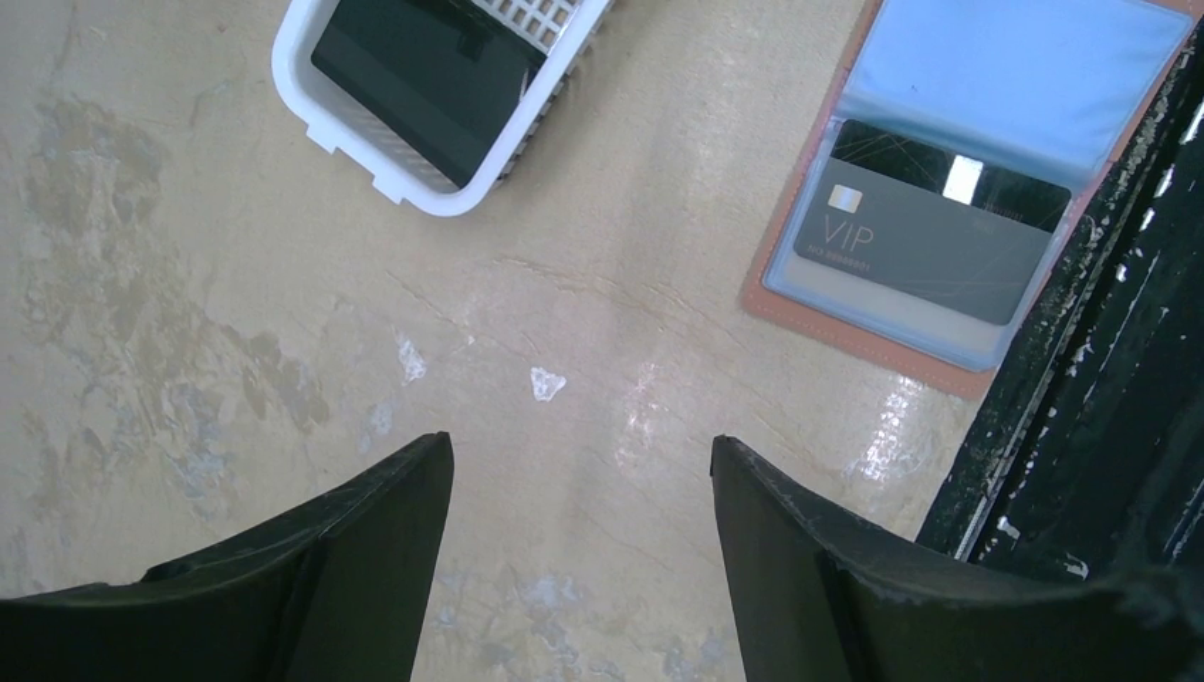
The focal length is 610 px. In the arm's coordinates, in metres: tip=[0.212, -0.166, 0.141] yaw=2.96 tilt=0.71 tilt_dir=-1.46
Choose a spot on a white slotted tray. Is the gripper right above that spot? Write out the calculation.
White slotted tray: pixel (391, 157)
Going straight down, the gripper lands at: (662, 354)
Error right in the picture: about -0.105 m
Error up in the picture: about 0.082 m
Picture right, in the arm's axes = (cos(yaw), sin(yaw)) = (cos(2.96), sin(2.96)) = (-0.984, 0.181)
Picture up, in the arm's axes = (-sin(yaw), cos(yaw)) = (-0.181, -0.984)
Move = error right * picture right + error up * picture up = -0.105 * (-0.984, 0.181) + 0.082 * (-0.181, -0.984) = (0.088, -0.100) m
New position = tip + move = (0.212, -0.166) + (0.088, -0.100) = (0.300, -0.266) m
Distance to move = sqrt(0.088^2 + (-0.100)^2) = 0.133 m
Lined up (within 0.02 m)? 0.133 >= 0.02, so no
